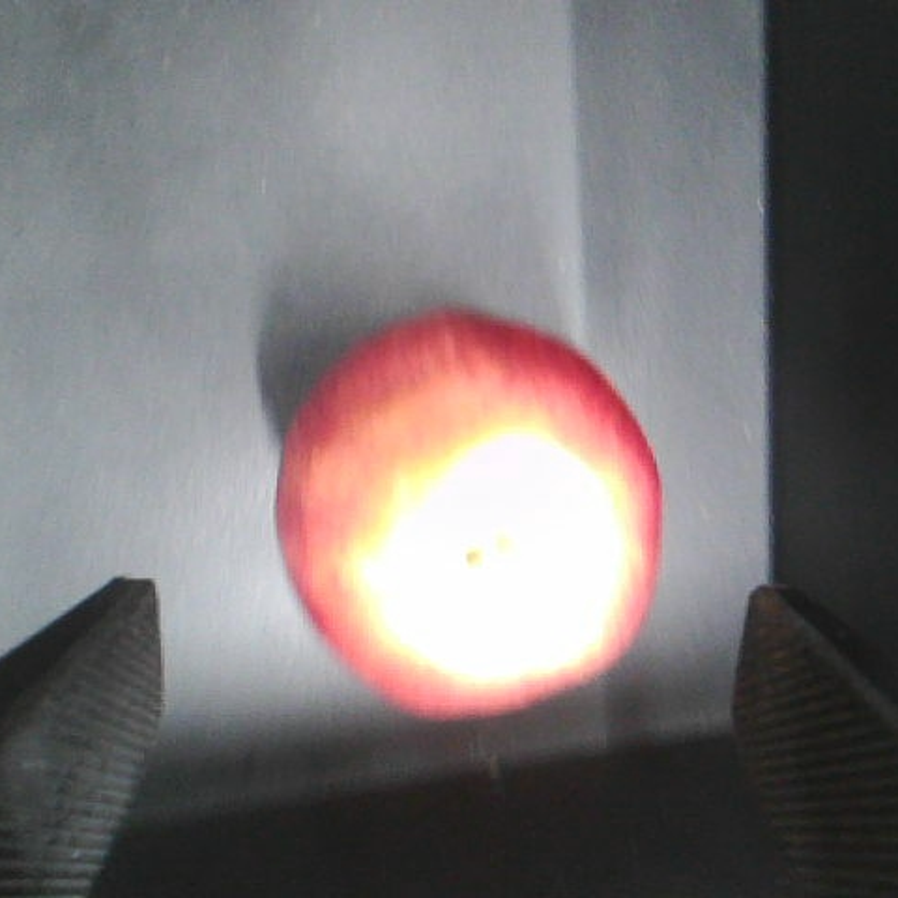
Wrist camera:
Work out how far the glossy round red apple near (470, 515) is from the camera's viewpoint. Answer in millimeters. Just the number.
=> 159
